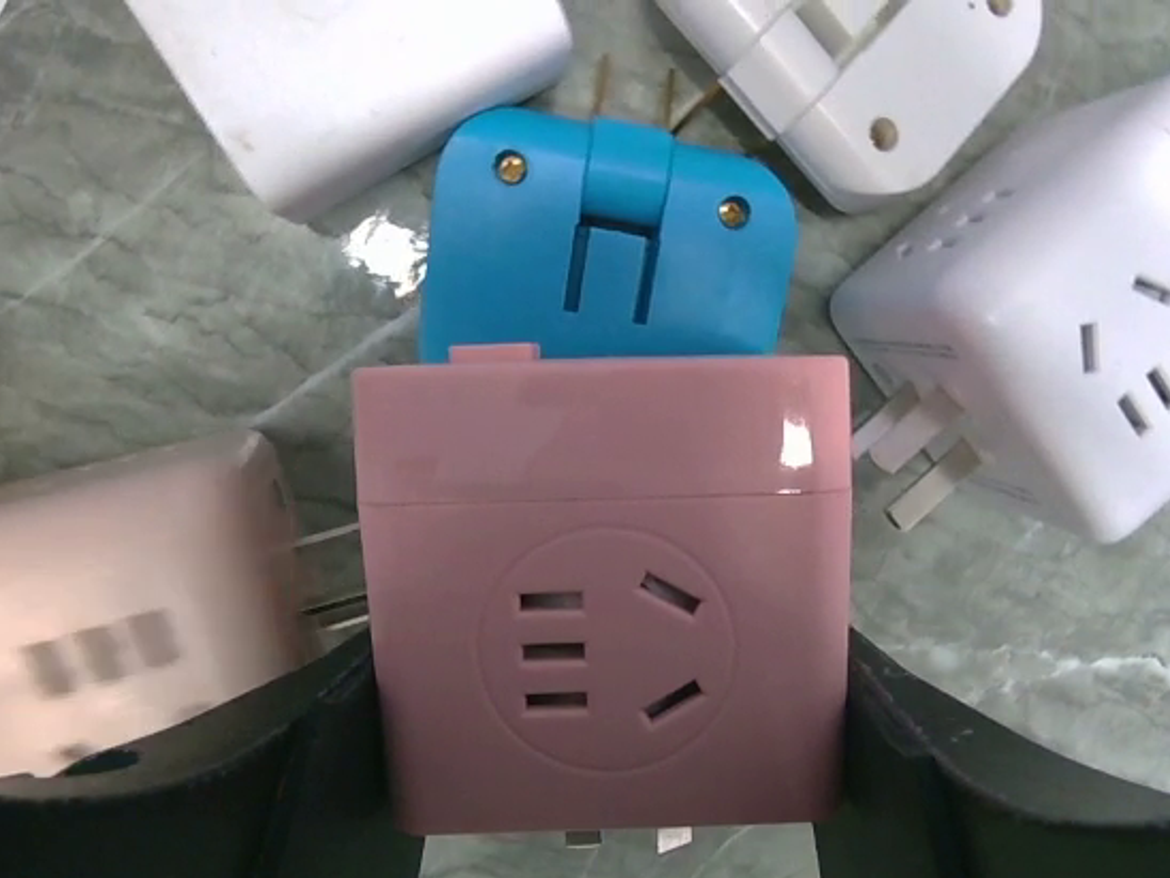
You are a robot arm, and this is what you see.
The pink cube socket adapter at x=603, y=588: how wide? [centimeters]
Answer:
5.9
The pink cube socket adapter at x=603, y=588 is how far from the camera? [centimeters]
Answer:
10.2
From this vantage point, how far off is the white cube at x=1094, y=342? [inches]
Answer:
5.1
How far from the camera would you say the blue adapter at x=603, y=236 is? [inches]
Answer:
5.7
